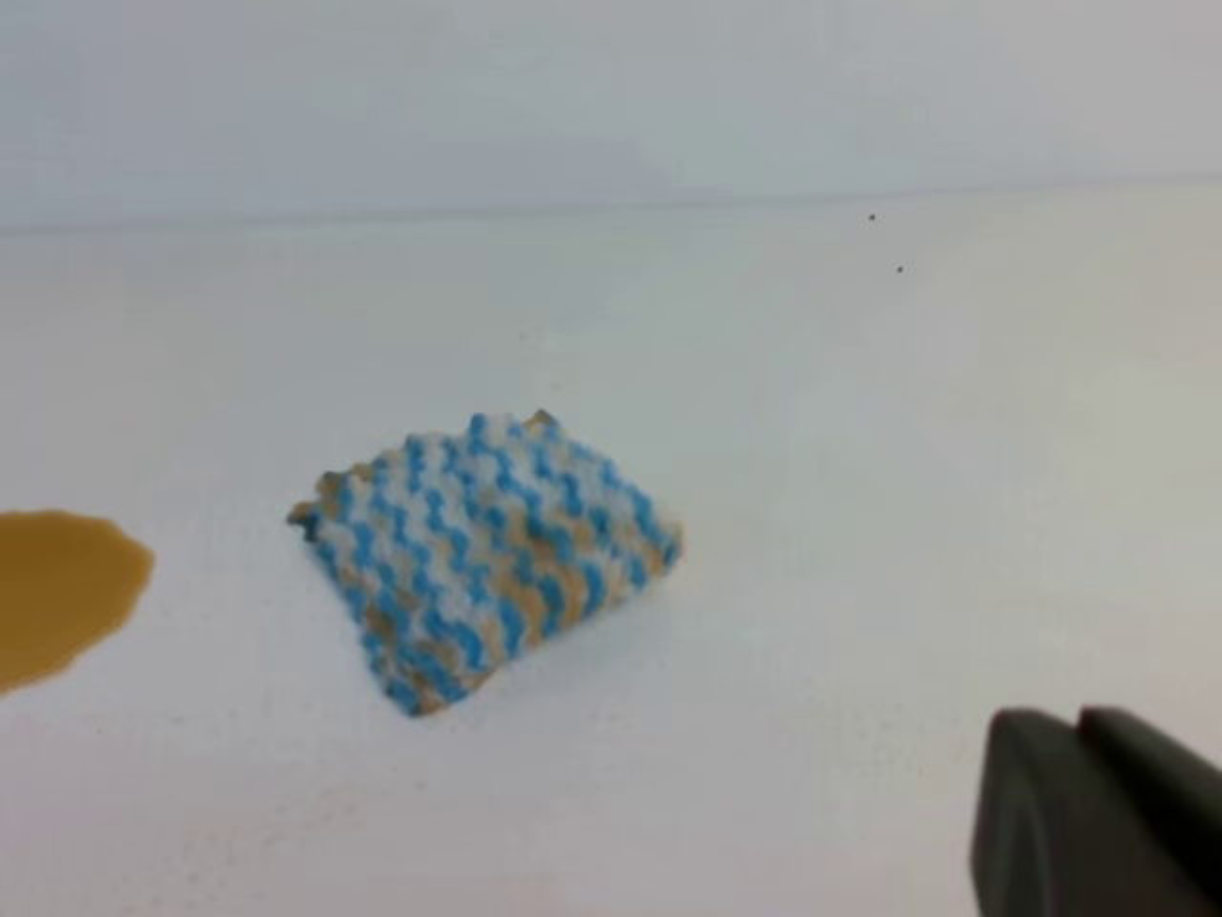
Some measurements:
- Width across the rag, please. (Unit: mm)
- 94 mm
